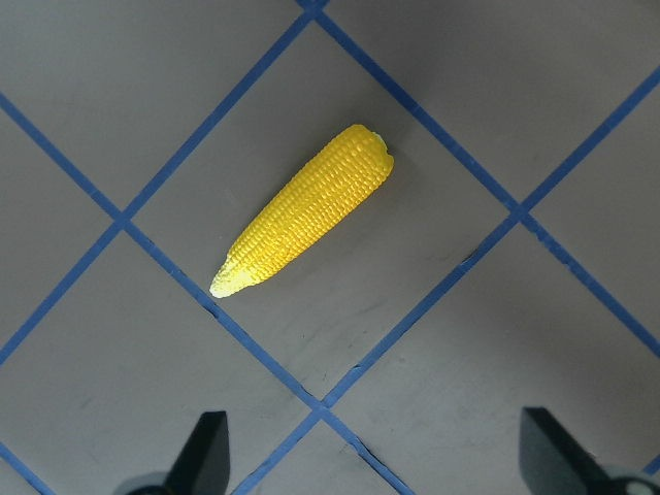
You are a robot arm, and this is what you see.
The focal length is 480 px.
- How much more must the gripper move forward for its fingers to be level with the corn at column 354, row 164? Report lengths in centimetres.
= 20.5
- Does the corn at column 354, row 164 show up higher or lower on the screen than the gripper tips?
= higher
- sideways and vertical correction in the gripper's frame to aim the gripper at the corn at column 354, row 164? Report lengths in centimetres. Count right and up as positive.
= [0.3, 9.9]
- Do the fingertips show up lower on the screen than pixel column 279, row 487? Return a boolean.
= false
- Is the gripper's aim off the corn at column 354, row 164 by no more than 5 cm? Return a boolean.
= false
